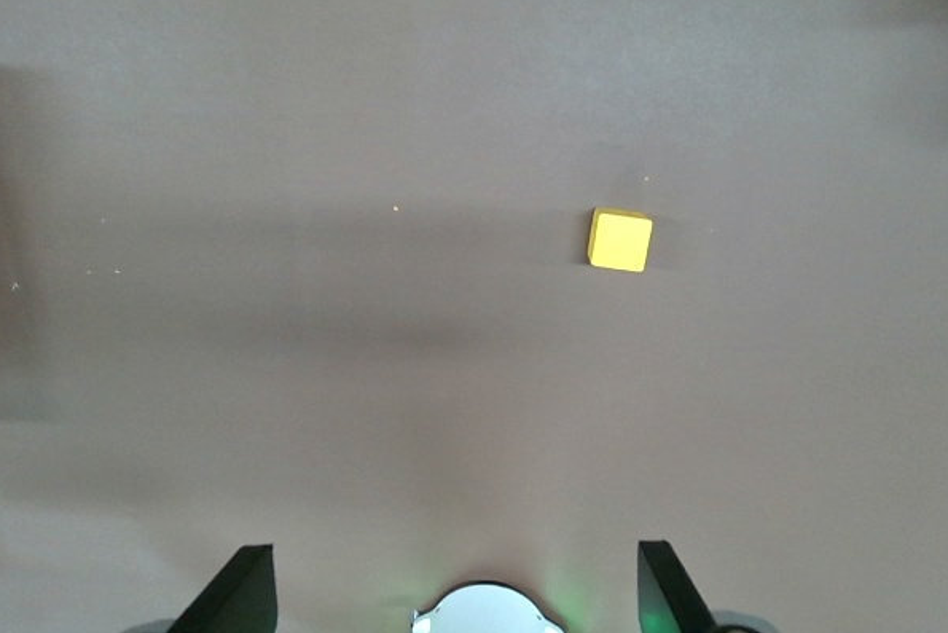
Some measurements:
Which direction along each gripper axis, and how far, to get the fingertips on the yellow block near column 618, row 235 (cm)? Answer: right by 12.5 centimetres, up by 9.8 centimetres and forward by 41.1 centimetres
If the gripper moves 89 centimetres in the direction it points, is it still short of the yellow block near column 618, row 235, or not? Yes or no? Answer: no
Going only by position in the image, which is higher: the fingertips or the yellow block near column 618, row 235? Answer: the yellow block near column 618, row 235
